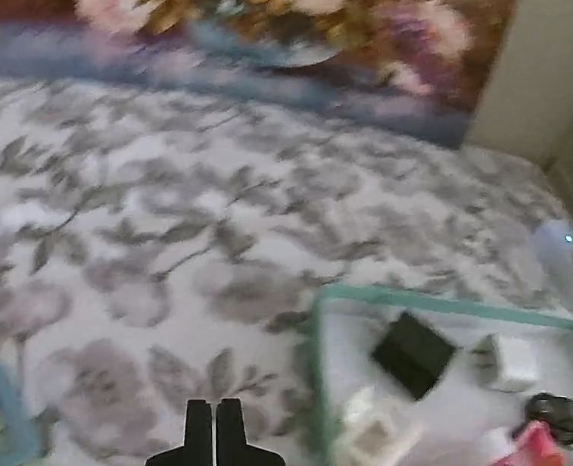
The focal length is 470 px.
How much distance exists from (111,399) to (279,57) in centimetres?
38.9

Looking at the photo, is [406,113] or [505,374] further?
[406,113]

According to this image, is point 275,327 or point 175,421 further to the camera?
point 275,327

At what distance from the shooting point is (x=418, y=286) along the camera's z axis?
15.12 inches

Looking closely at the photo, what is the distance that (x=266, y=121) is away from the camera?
19.27 inches

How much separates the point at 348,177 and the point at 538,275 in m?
0.239

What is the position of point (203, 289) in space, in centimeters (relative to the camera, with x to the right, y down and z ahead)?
(-5.7, 3.9, 31.5)

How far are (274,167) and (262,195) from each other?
0.147 feet

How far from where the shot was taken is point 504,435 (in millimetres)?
252

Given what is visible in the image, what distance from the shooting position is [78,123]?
407 millimetres

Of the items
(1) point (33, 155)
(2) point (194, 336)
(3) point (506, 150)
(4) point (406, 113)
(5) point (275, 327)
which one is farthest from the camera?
(3) point (506, 150)

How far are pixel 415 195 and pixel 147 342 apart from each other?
0.319 meters

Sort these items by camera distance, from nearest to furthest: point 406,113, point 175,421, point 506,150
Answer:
point 175,421, point 406,113, point 506,150

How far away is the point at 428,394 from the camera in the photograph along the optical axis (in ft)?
1.012

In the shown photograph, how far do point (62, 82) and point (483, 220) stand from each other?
19.11 inches

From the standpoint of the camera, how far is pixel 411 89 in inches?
20.72

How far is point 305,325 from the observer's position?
1.055ft

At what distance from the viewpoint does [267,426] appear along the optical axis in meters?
0.262

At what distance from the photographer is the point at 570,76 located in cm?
60.5

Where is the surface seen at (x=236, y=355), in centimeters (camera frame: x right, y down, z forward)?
(-3.1, 7.8, 28.9)

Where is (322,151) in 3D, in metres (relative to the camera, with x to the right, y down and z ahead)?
(0.038, -0.084, 0.479)

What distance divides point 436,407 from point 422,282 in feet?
0.387

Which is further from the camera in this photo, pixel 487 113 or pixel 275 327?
pixel 487 113
